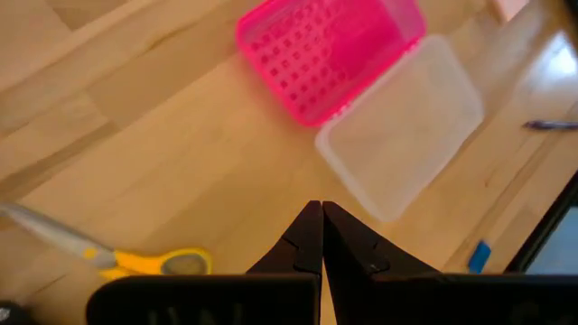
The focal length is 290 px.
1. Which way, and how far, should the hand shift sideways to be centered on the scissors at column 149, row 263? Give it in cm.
left by 14.6 cm
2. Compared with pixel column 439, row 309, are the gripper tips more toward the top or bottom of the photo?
top
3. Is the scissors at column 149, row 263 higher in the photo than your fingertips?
no
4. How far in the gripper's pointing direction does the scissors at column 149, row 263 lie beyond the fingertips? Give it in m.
0.132 m
